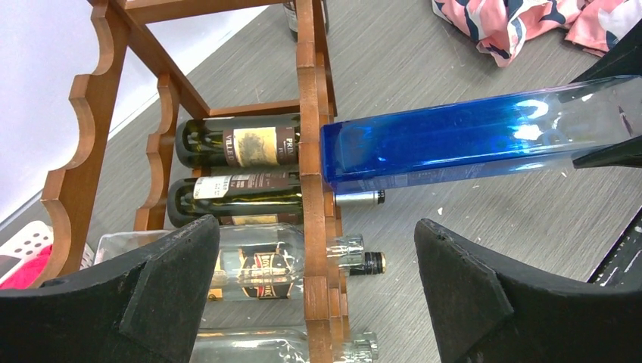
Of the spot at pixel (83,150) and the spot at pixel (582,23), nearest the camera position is the spot at pixel (83,150).
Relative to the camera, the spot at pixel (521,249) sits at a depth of 17.2 inches.
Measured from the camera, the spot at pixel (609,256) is 16.5 inches away.
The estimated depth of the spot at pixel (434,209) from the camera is 18.5 inches.
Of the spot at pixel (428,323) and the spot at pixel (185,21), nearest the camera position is the spot at pixel (428,323).
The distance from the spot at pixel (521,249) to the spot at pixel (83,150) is 20.3 inches.
